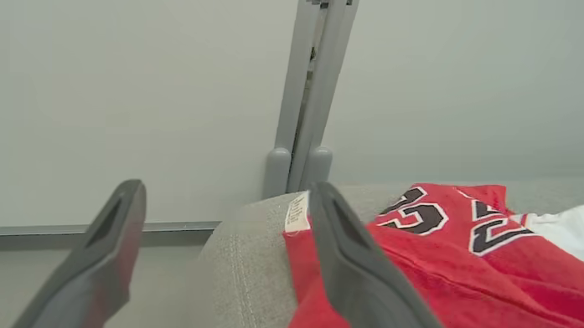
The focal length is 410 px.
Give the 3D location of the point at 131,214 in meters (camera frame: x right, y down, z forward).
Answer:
(-0.037, 0.012, 0.091)

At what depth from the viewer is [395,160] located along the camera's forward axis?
2.436 ft

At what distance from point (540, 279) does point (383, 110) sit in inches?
19.08

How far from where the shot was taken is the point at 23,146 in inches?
21.59

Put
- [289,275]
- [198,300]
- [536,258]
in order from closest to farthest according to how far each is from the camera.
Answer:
[536,258]
[289,275]
[198,300]

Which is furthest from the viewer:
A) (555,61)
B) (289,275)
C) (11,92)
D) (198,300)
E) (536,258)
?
(555,61)

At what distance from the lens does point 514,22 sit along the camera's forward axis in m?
0.646

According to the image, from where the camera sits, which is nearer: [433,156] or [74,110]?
[74,110]

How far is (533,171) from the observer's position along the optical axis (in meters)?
0.833

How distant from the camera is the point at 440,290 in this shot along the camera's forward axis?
224 millimetres

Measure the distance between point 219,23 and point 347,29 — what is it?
179 mm

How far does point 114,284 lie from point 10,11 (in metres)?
0.525

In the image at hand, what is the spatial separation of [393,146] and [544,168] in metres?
0.310

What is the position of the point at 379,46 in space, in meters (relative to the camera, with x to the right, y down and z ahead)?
(0.121, -0.168, 0.615)

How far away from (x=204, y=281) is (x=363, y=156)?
1.390ft

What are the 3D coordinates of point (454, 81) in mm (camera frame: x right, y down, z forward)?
(244, -126, 680)

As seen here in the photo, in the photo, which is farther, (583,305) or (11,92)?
(11,92)

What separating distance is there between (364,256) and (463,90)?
667 mm

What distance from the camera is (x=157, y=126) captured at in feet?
1.936

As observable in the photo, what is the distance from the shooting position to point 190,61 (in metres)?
0.551

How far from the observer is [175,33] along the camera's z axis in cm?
52.4

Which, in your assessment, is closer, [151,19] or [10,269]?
[151,19]

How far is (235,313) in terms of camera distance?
30.8cm
